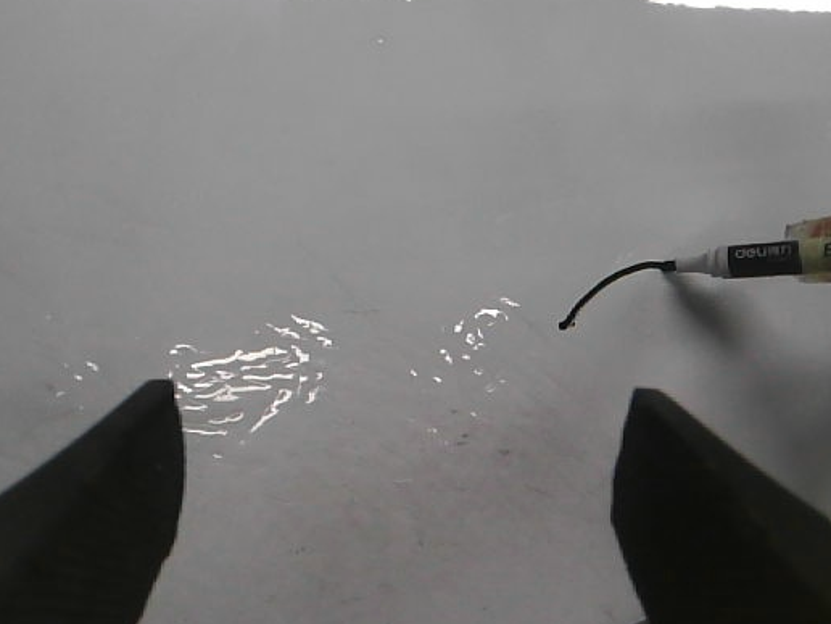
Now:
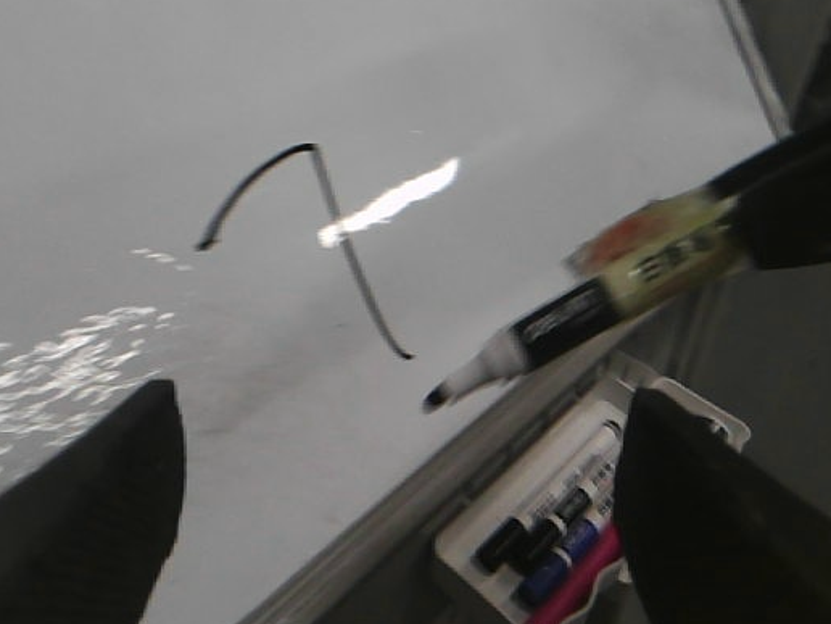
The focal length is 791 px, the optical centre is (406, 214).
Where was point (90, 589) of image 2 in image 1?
on the gripper
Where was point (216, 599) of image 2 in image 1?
out of view
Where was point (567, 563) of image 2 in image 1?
out of view
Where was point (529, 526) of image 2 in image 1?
out of view
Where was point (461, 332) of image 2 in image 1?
hidden
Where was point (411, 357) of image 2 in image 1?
hidden
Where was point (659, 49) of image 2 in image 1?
out of view
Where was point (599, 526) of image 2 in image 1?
out of view
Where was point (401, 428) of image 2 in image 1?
hidden
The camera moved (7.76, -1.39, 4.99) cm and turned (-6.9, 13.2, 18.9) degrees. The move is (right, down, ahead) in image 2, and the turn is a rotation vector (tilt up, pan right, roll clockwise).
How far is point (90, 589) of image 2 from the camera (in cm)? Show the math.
Match in image 1: it moves with the camera, so can't triangulate
Depth by eye ≈ 8.0 cm
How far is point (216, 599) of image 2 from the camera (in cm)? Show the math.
Match in image 1: out of view, so can't triangulate
Depth by eye ≈ 28.1 cm
